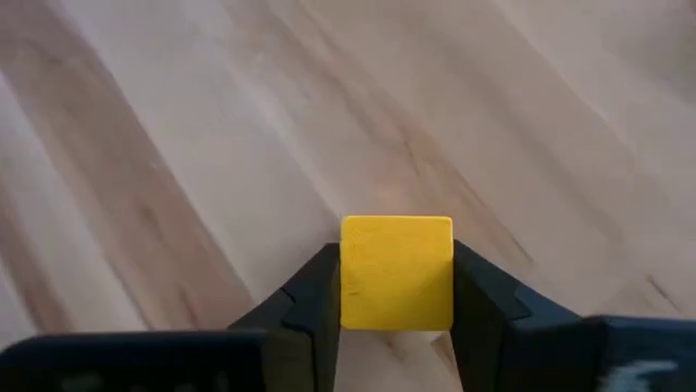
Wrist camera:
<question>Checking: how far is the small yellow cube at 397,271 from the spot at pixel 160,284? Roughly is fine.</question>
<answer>103 mm</answer>
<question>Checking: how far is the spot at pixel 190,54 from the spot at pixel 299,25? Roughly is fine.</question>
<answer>49 mm</answer>
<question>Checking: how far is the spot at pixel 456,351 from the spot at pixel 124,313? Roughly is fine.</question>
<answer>132 mm</answer>
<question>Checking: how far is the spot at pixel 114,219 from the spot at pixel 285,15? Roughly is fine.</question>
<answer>111 mm</answer>
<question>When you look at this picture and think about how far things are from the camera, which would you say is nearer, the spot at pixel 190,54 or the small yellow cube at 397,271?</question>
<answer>The small yellow cube at 397,271</answer>
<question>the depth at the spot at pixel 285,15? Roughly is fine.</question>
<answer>142 mm</answer>
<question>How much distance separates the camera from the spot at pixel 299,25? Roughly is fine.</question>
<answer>141 mm</answer>
